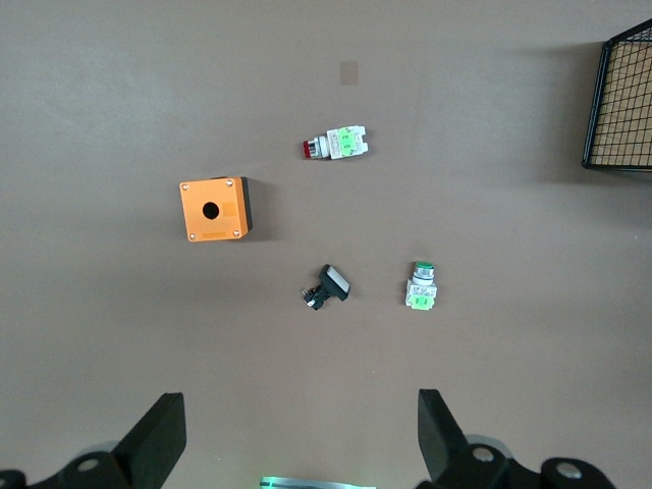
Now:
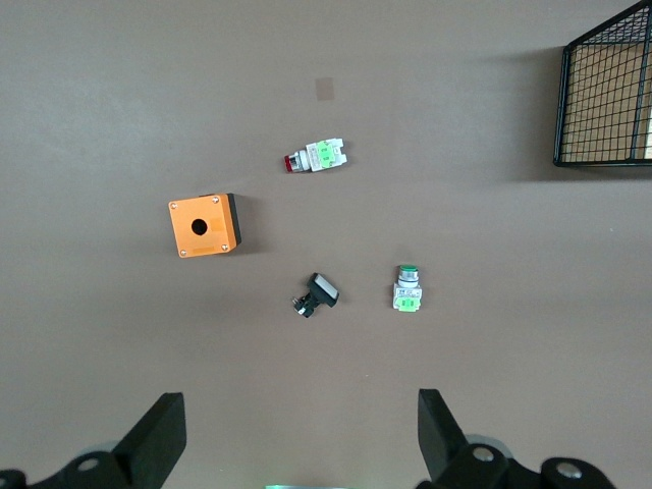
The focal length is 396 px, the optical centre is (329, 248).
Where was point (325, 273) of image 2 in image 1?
[338, 265]
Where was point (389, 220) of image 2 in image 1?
[407, 214]
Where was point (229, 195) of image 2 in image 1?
[243, 178]
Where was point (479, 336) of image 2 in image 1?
[491, 338]
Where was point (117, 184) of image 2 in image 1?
[126, 161]
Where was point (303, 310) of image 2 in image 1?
[312, 302]
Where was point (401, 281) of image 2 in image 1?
[416, 278]
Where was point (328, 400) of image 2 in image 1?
[332, 395]
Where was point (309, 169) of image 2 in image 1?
[328, 156]
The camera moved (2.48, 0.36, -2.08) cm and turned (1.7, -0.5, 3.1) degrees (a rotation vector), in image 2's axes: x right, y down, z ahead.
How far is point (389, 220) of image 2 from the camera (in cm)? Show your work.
Match in image 1: (407, 214)
Lens distortion: small
With the camera's turn undone = (407, 214) rotated by (-1.7, 0.5, -3.1) degrees = (409, 221)
Shift in x = 409 - 389 = 20 px
Pixels from centre = 409 - 329 = 80 px
Depth = (focal length * move right - pixels from centre * move ahead) / shift = (396 * 2.48 - 80 * (-2.08)) / 20 = (982.08 - (-166.4)) / 20 = 1148.48 / 20 = 57.4 cm
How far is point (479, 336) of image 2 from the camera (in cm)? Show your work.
Match in image 1: (491, 338)
Lens distortion: small
With the camera's turn undone = (491, 338) rotated by (-1.7, 0.5, -3.1) degrees = (501, 342)
Shift in x = 501 - 479 = 22 px
Pixels from centre = 501 - 329 = 172 px
Depth = (focal length * move right - pixels from centre * move ahead) / shift = (396 * 2.48 - 172 * (-2.08)) / 22 = (982.08 - (-357.76)) / 22 = 1339.84 / 22 = 60.9 cm
